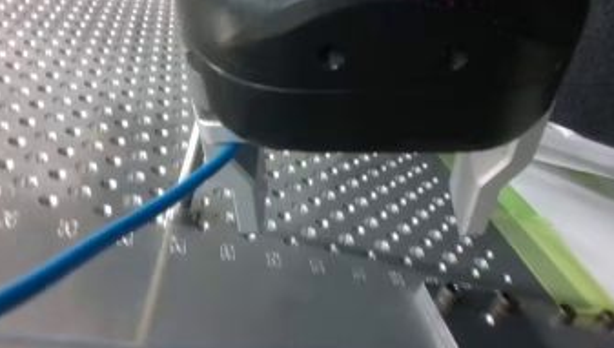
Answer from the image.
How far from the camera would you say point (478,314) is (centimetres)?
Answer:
24.1 cm
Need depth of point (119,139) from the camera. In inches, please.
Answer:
10.9 in
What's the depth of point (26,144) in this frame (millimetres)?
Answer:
245 mm
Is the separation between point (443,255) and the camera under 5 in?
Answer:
no
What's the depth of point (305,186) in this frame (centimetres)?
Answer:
30.0 cm
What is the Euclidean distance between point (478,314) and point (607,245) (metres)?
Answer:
0.193 m
